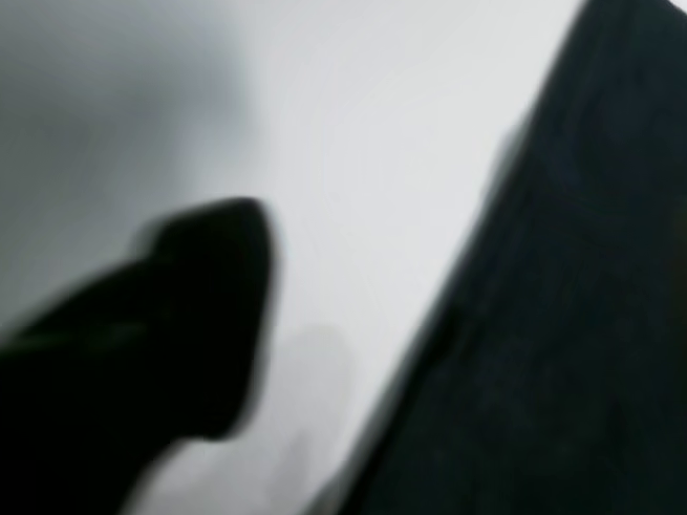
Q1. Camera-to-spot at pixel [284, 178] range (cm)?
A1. roughly 25.7 cm

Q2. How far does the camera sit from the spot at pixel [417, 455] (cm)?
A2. roughly 22.5 cm

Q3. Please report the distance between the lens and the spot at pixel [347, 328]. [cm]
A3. roughly 24.1 cm

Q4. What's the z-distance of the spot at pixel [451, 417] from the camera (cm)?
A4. roughly 22.7 cm

